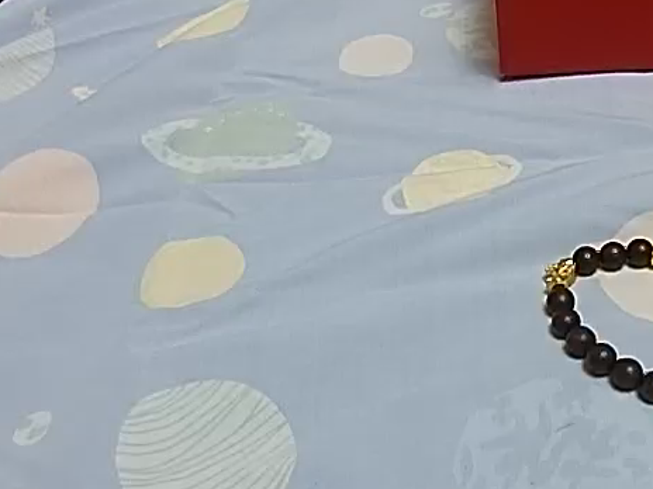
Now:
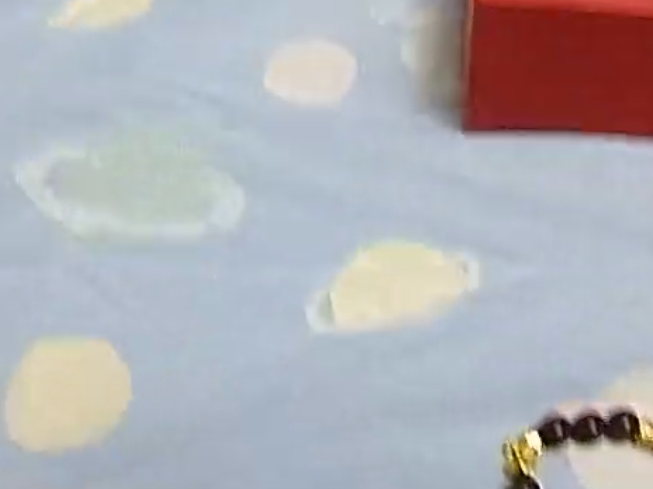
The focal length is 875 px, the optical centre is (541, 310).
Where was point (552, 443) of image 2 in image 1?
[583, 269]
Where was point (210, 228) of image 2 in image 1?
[303, 159]
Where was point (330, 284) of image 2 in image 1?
[401, 183]
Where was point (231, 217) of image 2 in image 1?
[320, 150]
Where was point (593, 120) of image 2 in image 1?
[600, 56]
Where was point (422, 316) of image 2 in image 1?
[475, 196]
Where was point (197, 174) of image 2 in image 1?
[290, 126]
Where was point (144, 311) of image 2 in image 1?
[253, 214]
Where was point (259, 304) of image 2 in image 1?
[345, 200]
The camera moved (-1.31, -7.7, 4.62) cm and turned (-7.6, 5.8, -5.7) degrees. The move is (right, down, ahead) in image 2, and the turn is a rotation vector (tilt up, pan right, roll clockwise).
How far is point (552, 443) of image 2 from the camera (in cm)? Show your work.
In image 1: (583, 269)
Lens distortion: small
Corrected for the turn = (583, 269) rotated by (7.6, -5.8, 5.7) degrees = (504, 151)
Shift in y = 151 - 443 = -292 px
Pixels from centre = 151 - 310 = -159 px
Depth = (focal length · move down - pixels from centre · move ahead) / shift = (875 · (-7.7) - (-159) · 4.62) / (-292) = (-6737.5 - (-734.58)) / (-292) = -6002.92 / (-292) = 20.6 cm
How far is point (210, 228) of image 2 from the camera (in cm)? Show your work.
In image 1: (303, 159)
Lens distortion: too large to triangulate
Estimated depth ≈ 22.5 cm
